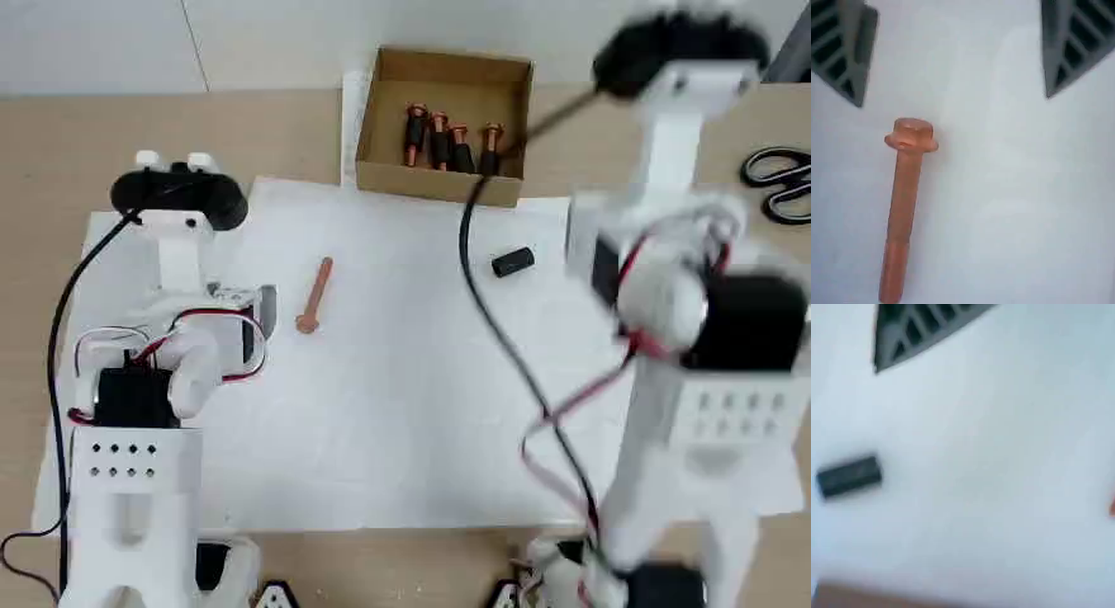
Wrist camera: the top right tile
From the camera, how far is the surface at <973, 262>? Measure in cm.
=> 22.0 centimeters or so.
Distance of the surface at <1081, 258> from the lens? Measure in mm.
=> I'd estimate 229 millimeters.
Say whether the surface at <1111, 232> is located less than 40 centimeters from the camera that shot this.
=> yep
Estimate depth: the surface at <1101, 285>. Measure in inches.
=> I'd say 8.9 inches.
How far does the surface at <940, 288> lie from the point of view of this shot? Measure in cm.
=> Maybe 21.4 centimeters.
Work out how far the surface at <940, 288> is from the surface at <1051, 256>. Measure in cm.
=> Straight line: 8.9 centimeters.
